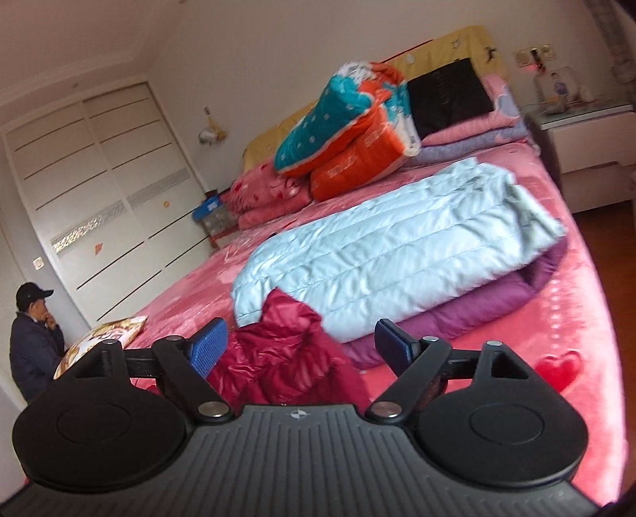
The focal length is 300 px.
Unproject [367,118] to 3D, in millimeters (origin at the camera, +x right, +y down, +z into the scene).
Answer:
(221, -523, 1003)

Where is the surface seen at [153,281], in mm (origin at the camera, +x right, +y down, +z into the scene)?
(-1239, 185, 2134)

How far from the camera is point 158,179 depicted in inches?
89.70

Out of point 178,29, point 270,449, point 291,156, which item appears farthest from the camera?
point 178,29

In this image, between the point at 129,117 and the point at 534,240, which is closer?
the point at 534,240

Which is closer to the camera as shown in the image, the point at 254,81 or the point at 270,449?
the point at 270,449

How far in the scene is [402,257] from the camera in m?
0.32

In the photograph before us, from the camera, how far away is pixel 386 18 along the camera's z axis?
1.16 metres

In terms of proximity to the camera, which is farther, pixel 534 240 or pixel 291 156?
pixel 291 156

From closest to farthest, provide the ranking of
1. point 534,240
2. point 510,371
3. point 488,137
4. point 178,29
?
point 510,371 → point 534,240 → point 488,137 → point 178,29

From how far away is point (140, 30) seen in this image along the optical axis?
1.53m

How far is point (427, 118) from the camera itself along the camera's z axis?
105.2 cm

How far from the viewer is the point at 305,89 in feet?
5.44

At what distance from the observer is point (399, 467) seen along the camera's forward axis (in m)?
0.04

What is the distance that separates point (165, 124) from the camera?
93.21 inches

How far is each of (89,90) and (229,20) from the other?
4.503 feet

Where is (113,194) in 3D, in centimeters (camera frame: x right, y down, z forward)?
(-157.6, -51.7, 197.1)

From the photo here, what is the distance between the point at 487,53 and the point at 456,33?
7.65 inches

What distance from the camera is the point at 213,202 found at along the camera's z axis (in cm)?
242.3

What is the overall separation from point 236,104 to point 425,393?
7.699ft

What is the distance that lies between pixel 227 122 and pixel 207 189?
737 mm

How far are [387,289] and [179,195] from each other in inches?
98.84

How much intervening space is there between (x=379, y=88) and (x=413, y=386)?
4.057ft
